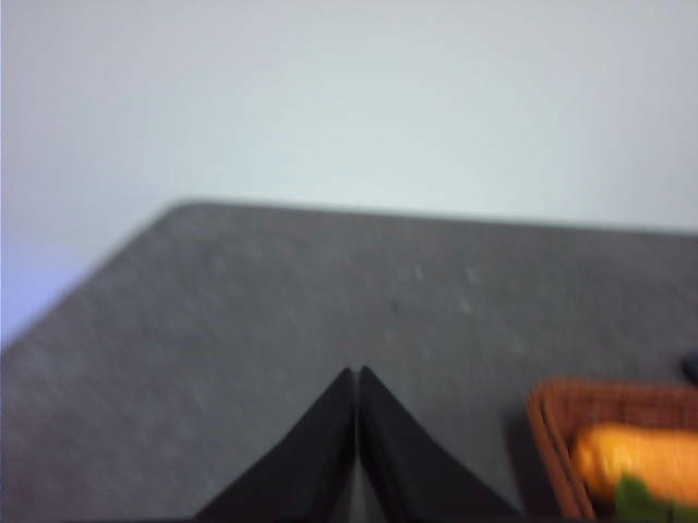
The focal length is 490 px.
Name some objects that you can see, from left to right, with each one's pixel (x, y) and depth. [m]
1. brown basket: [558, 409], 0.329 m
2. orange vegetable: [665, 460], 0.290 m

